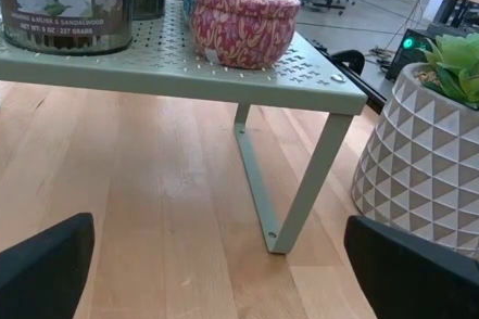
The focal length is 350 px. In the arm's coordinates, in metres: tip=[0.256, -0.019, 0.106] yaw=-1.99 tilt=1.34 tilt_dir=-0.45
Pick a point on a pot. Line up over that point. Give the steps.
Pot: pixel (448, 162)
Where the gripper would land: below the image
Offset right in the image ≈ 0.179 m
Offset up in the image ≈ 0.132 m
Image right, in the arm's axes = (cos(yaw), sin(yaw)) = (cos(-1.99), sin(-1.99)) = (-0.407, -0.913)
Image up, in the arm's axes = (-sin(yaw), cos(yaw)) = (0.913, -0.407)
Move = offset right × image right + offset up × image up = 0.179 × (-0.407, -0.913) + 0.132 × (0.913, -0.407) = (0.048, -0.217) m
Goal = tip + move = (0.256, -0.019) + (0.048, -0.217) = (0.304, -0.236) m
Length of the move = √(0.048² + (-0.217)²) = 0.222 m
Lined up to begin with (within 0.02 m)? 0.222 ≥ 0.02, so no
